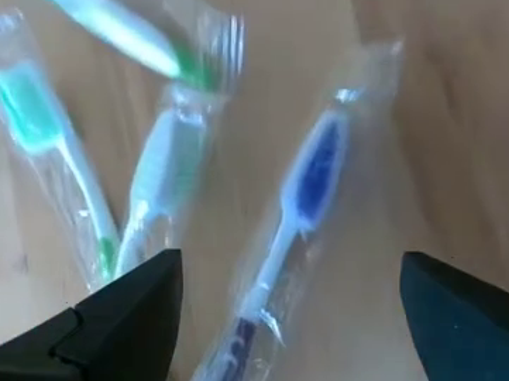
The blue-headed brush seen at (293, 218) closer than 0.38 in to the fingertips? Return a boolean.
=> false
